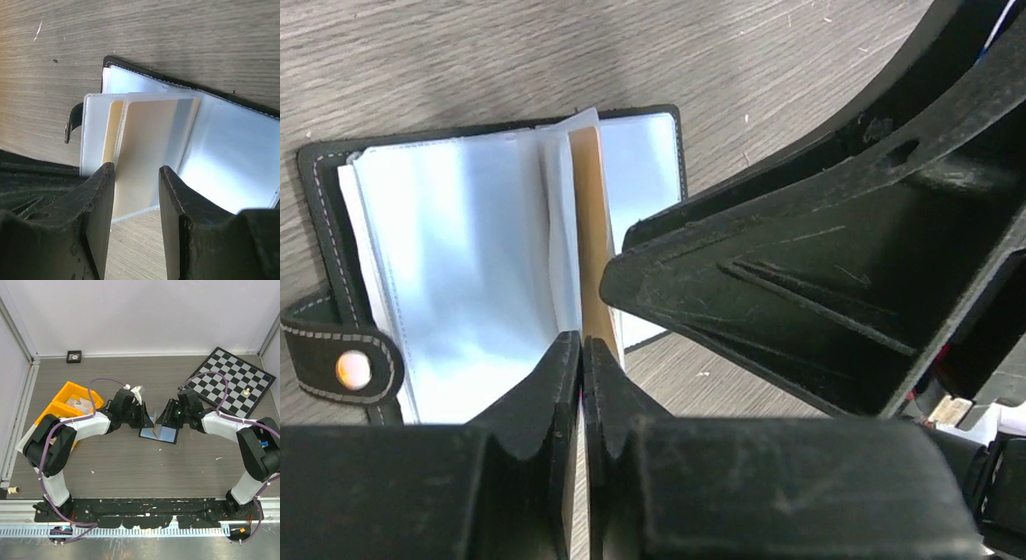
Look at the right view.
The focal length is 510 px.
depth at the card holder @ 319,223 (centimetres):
14.9
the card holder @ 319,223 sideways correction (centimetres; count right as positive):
-7.7
